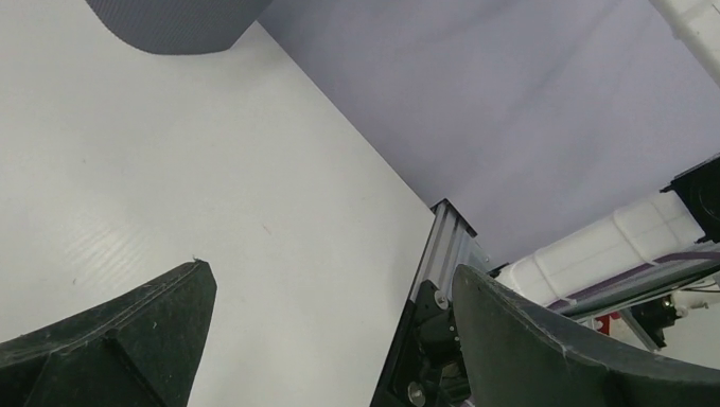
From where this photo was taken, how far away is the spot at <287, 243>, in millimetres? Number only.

533

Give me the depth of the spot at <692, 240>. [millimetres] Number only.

424

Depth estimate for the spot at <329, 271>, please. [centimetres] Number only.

55.9

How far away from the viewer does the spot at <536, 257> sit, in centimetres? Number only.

51.9

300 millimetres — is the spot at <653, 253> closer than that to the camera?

No.

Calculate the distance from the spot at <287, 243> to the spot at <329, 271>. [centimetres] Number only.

6.5

